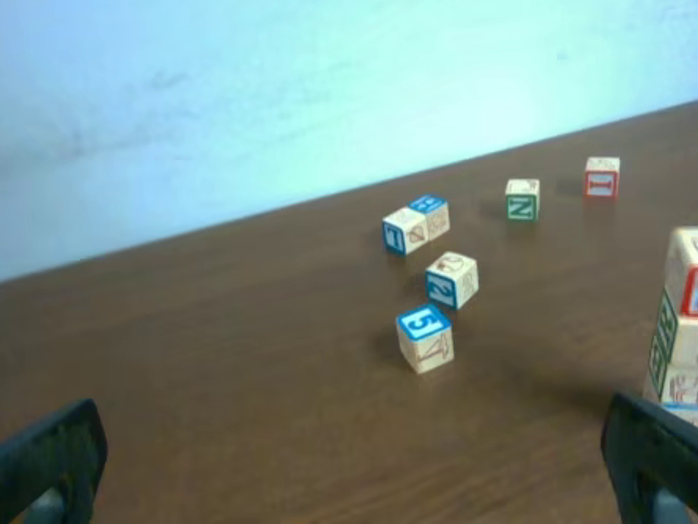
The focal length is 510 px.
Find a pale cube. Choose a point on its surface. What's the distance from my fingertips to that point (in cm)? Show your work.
Where the fingertips would meet: pixel (351, 422), depth: about 9.5 cm
Pale cube: pixel (452, 273), depth: about 39.8 cm
Forward = object depth - fingertip depth = 39.8 - 9.5 = 30.3 cm
Right of the fingertips: about 7.5 cm
Down from the fingertips: about -1.0 cm
Total distance = sqrt(forward^2 + right^2 + down^2) = sqrt(30.3^2 + 7.5^2 + (-1.0)^2) = 31.2 cm
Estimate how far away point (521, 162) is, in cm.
62.0
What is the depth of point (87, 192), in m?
0.566
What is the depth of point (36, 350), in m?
0.463
